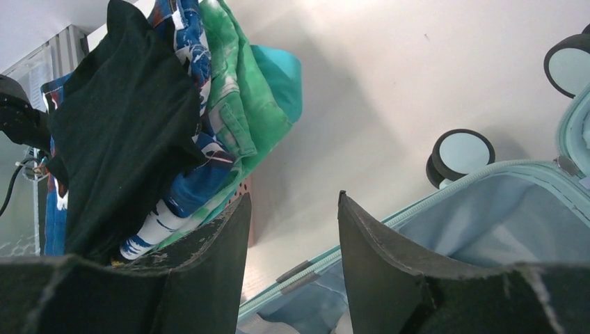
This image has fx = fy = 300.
[request] At what distance from the camera does the spot at 363,89 appear? Tell me briefly.
[reply] That's 0.399 m.
[request] How far back from the lens is the spot at 459,75? Tell me briefly.
[reply] Its depth is about 0.365 m.
[request] How far is it from the spot at 281,59 over to the spot at 78,152? Tell me briefly.
[reply] They're about 0.243 m apart.
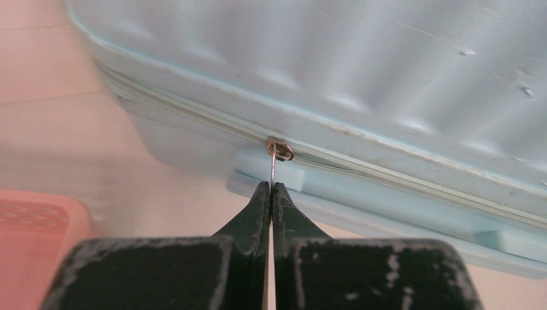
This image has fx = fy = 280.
[request] At what distance from the camera does the spot at 452,119 appear? Tell me briefly.
[reply] That's 0.108 m.
[request] How far back from the lens is the spot at 284,16? Tell me briefly.
[reply] Its depth is about 0.090 m.
[request] How far is it from the spot at 271,35 over to the spot at 359,148? Tell me briefly.
[reply] They're about 0.066 m apart.
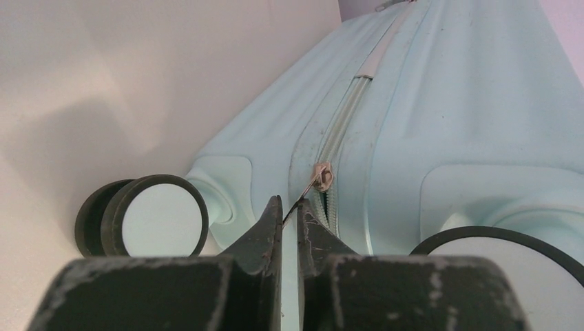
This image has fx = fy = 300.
[request] At what distance from the camera does the spot at 45,248 appear? Tell me briefly.
[reply] That's 0.145 m.
[request] How far back from the lens is the spot at 23,276? Tell me briefly.
[reply] Its depth is about 0.139 m.
[request] How far is it from the spot at 210,125 over to the spot at 45,248? Tell me briefly.
[reply] They're about 0.133 m apart.
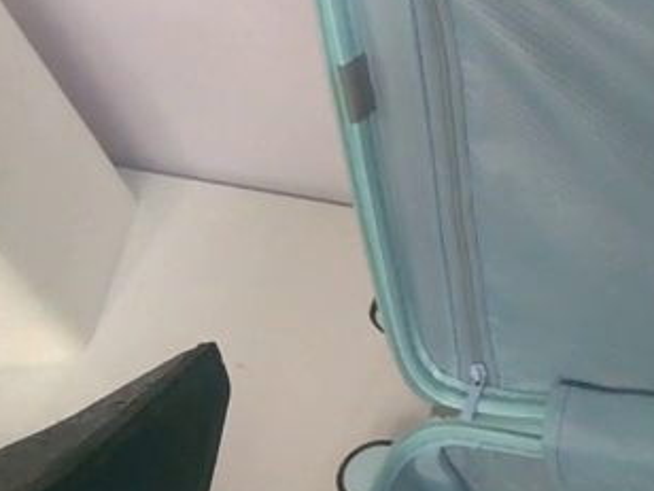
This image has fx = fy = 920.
[request] At what distance from the camera does the spot at 398,194 appear? Tell me briefly.
[reply] That's 0.500 m.
[request] How far back from the lens is the spot at 449,122? Tell me briefly.
[reply] Its depth is about 0.472 m.
[request] How far is it from the spot at 616,73 over to the spot at 449,122? Tell me briefly.
[reply] They're about 0.093 m apart.
